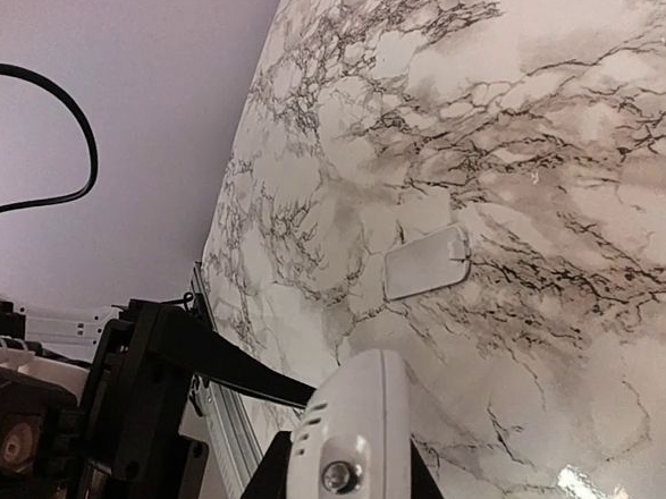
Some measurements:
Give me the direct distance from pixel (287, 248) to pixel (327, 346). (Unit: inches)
4.7 in
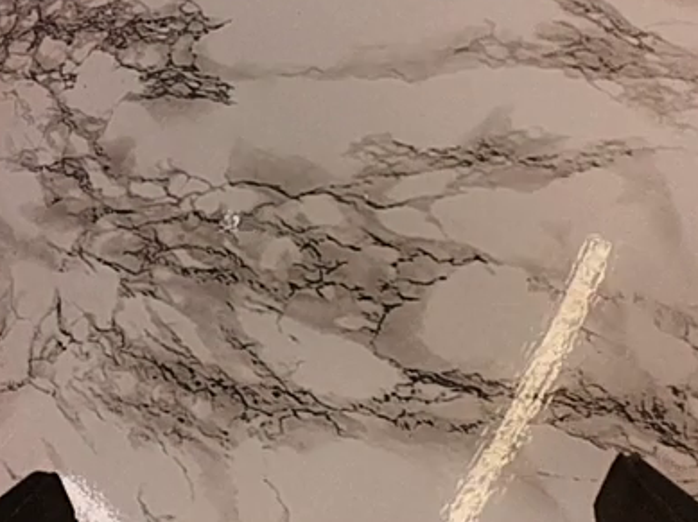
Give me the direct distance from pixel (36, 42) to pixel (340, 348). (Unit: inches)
12.3 in
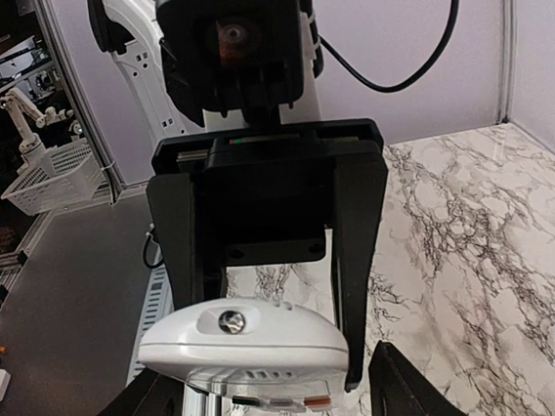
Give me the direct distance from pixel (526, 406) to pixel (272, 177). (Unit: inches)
14.4 in
